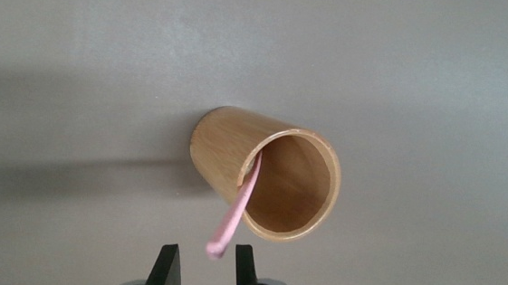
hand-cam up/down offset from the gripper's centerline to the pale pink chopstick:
0.7 cm up.
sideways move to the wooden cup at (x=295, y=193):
6.4 cm to the right.
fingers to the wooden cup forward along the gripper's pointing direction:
11.8 cm.
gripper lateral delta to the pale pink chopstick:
0.4 cm to the right.
